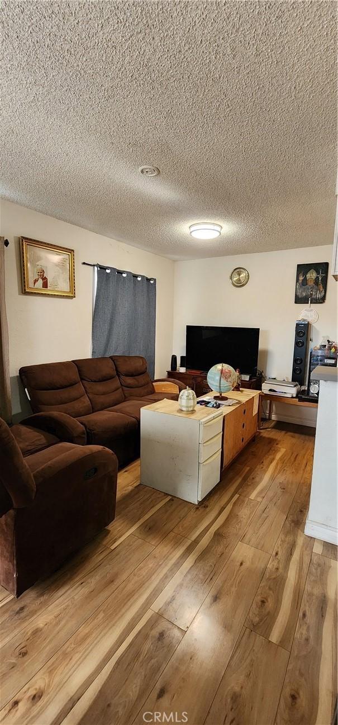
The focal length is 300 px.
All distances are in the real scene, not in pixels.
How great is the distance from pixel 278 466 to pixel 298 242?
2673 millimetres

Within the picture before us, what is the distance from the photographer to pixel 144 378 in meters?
3.96

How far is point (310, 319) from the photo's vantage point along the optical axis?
390 cm

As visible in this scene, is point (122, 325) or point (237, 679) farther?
point (122, 325)

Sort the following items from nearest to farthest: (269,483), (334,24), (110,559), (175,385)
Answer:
(334,24) < (110,559) < (269,483) < (175,385)

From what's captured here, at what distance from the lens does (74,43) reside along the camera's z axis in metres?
1.11

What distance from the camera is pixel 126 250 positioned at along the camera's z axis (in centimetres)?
404

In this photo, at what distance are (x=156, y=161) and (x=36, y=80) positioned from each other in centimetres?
81

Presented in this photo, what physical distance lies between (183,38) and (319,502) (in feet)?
7.96

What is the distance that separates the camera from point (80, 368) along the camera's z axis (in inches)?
128

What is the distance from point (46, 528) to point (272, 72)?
7.43ft

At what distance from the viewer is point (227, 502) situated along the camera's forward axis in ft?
7.50

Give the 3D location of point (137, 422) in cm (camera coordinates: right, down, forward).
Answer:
(-31, 59, 291)

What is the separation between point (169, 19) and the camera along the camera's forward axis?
1008mm

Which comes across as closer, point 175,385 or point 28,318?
point 28,318

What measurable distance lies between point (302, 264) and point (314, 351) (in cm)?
120

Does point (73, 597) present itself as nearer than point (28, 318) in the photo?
Yes

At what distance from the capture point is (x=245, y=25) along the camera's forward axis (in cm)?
102

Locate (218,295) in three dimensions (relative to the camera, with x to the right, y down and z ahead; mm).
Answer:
(783, -1056, 4676)

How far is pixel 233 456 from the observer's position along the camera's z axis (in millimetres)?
2760

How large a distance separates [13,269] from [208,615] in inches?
117

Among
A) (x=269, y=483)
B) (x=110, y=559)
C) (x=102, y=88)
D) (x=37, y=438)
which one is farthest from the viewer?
(x=269, y=483)

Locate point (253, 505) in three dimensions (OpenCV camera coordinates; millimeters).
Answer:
(645, 1086, 2254)
